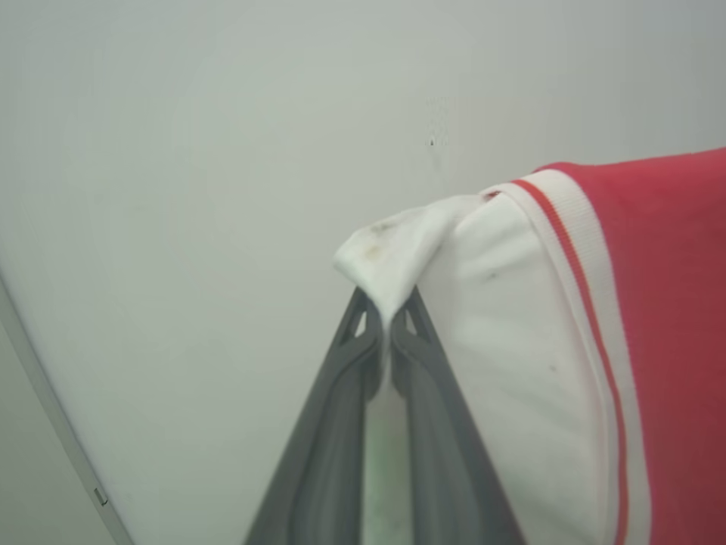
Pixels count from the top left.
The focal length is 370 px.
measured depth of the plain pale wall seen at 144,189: 63.5 centimeters
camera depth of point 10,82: 49.1 centimeters
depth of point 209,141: 61.9 centimeters
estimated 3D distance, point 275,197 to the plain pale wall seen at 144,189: 21.8 centimeters
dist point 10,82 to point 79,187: 18.3 centimeters
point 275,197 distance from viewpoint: 62.3 centimeters
